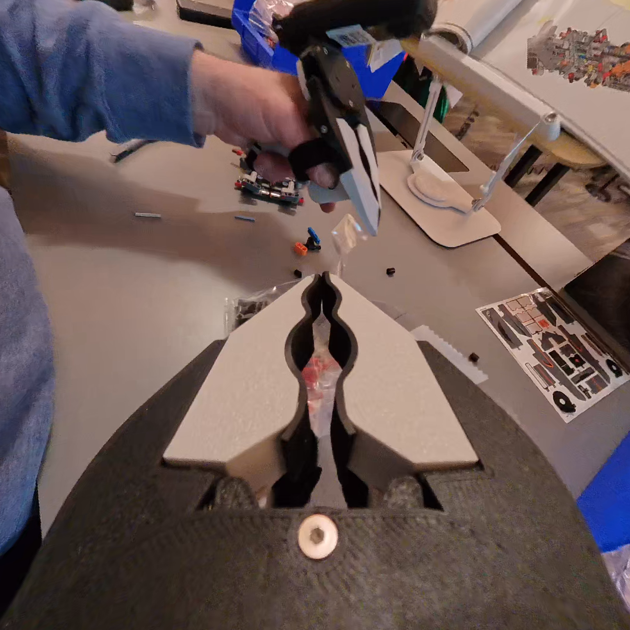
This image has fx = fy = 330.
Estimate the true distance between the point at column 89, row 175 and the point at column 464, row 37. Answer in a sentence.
The direct distance between the point at column 89, row 175 and the point at column 464, row 37 works out to 0.45 m.
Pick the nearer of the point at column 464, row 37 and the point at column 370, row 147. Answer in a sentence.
Of the point at column 464, row 37 and the point at column 370, row 147, the camera is closer to the point at column 370, row 147.
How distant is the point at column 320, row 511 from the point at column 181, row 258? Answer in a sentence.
Measured point to point, the point at column 181, row 258 and the point at column 320, row 511 are 0.32 m apart.
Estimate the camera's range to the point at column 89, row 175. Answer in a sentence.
The depth at the point at column 89, row 175 is 0.36 m.
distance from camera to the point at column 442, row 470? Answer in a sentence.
In camera coordinates, the point at column 442, row 470 has a depth of 0.06 m.
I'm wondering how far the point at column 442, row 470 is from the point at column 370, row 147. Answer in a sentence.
Taking depth into account, the point at column 370, row 147 and the point at column 442, row 470 are 0.31 m apart.
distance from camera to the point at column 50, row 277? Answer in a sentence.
The point at column 50, row 277 appears at a camera distance of 0.28 m.
